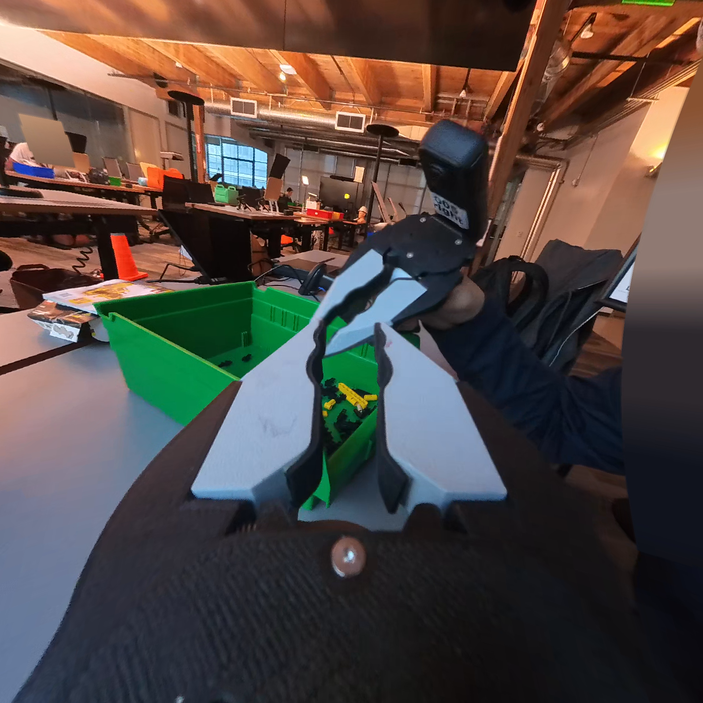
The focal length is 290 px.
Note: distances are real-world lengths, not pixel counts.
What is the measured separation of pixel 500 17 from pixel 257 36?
2.439 metres

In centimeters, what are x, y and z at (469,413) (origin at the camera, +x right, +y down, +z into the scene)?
(3.3, 1.7, 8.3)

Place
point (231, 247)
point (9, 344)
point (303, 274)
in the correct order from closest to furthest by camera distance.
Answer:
1. point (9, 344)
2. point (231, 247)
3. point (303, 274)

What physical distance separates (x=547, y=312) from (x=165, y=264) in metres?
4.233

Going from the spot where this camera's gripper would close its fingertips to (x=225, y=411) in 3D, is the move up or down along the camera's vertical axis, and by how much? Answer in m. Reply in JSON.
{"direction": "down", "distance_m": 0.032}

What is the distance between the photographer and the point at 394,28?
2.877m

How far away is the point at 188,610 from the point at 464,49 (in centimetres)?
419.8

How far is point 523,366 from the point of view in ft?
1.140

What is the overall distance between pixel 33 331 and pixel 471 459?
0.606 meters

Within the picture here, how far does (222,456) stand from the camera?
0.233ft

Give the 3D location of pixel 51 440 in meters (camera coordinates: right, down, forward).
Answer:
(-0.267, 0.079, 0.263)

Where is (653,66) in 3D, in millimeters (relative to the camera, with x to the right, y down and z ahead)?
(3585, -3381, 3503)

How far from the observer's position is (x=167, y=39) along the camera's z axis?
3421 mm

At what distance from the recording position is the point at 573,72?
417.9cm

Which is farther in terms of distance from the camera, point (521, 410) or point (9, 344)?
point (9, 344)

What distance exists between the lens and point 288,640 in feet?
0.135

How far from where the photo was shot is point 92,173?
3.772 metres

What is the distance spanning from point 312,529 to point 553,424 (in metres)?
0.303

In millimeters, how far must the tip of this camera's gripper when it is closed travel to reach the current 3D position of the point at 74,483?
260

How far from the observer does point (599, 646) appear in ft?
0.137

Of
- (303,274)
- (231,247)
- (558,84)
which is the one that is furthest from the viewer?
(558,84)

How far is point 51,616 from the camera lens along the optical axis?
0.530 feet

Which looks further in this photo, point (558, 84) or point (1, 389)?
point (558, 84)

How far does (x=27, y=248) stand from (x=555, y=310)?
518.1 cm

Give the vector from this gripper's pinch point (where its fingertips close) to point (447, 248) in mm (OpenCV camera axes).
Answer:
(82, -72, 97)

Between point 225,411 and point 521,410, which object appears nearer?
point 225,411

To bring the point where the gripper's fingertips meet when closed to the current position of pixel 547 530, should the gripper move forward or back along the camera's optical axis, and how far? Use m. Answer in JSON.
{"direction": "back", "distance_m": 0.095}
